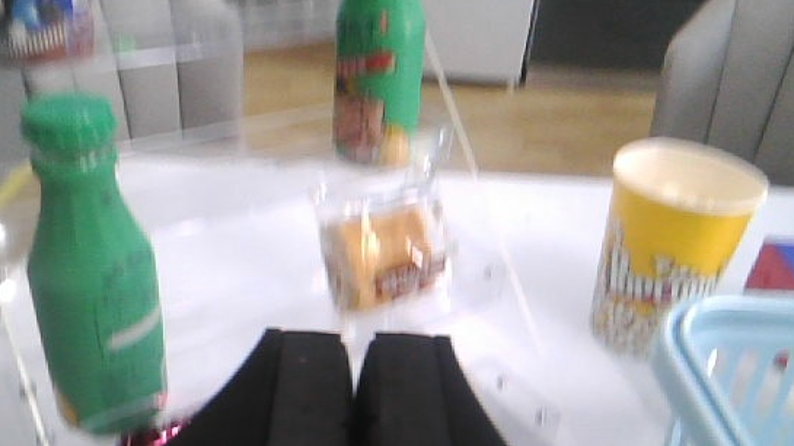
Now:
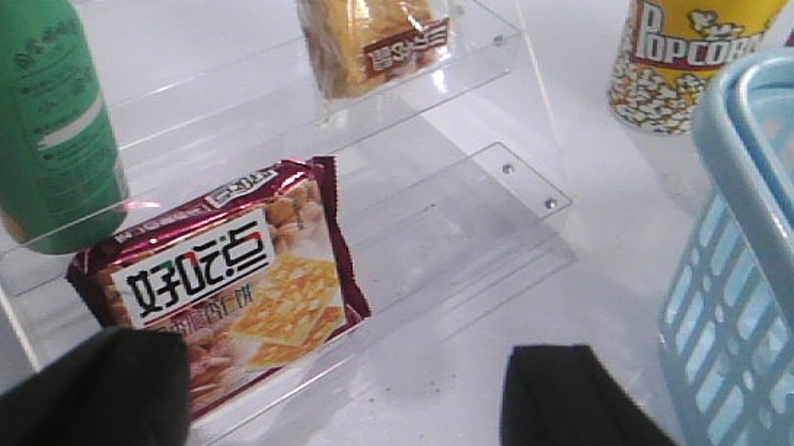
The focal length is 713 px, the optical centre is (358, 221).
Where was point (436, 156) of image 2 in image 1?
hidden
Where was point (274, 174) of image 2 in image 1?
hidden
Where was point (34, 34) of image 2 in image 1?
[120, 259]
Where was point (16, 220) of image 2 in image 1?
[73, 406]
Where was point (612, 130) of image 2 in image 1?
[595, 351]
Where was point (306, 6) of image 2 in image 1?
[328, 238]
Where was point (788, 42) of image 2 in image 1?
[747, 284]
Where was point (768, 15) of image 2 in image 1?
[720, 262]
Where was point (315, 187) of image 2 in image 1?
hidden
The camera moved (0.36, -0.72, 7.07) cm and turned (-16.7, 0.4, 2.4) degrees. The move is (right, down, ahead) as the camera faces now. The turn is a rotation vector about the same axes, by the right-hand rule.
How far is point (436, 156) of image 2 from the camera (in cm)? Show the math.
Same point in image 1: hidden, so can't triangulate
Depth by eye ≈ 58.0 cm
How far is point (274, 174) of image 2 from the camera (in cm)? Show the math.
Same point in image 1: hidden, so can't triangulate
Depth by eye ≈ 38.1 cm
